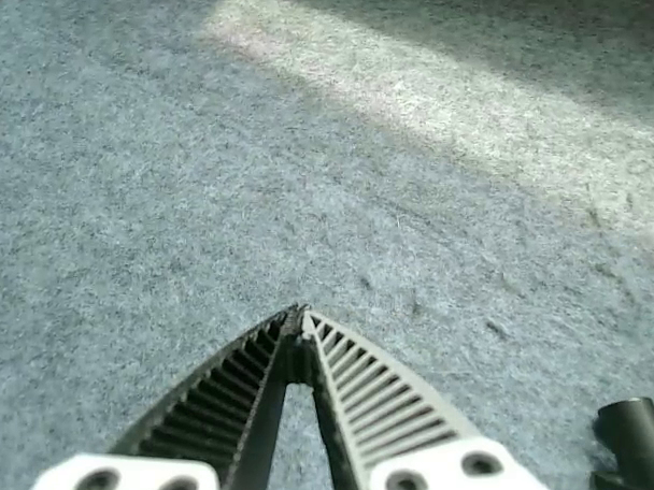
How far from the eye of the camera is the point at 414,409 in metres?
0.09

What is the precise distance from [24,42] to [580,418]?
387 millimetres

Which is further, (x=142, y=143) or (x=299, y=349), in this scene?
(x=142, y=143)

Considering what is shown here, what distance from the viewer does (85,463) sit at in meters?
0.07

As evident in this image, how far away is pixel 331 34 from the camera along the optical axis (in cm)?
31.5

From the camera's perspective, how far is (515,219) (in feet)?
0.74

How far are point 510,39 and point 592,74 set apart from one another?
54mm

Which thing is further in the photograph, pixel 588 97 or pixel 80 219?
pixel 588 97

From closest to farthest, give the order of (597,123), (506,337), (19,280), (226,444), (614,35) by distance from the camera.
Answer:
(226,444), (506,337), (19,280), (597,123), (614,35)

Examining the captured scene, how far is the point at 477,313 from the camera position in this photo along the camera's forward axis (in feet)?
0.66

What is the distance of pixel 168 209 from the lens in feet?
0.79

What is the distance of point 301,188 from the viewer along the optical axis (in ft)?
0.80

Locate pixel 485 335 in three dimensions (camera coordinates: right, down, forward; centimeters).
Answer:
(6.3, 3.6, 19.5)

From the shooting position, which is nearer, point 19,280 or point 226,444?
point 226,444

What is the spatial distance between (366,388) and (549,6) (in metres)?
0.32

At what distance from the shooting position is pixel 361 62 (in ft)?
0.98

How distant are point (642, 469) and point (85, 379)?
0.20m

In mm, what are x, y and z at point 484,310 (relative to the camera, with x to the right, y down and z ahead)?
(65, 27, 201)

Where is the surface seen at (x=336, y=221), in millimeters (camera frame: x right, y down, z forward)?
(4, -11, 230)

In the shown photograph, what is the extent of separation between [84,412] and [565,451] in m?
0.18

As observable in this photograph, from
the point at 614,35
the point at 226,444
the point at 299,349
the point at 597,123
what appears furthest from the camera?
the point at 614,35

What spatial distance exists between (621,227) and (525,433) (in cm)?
10.9

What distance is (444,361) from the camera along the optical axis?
7.45 inches
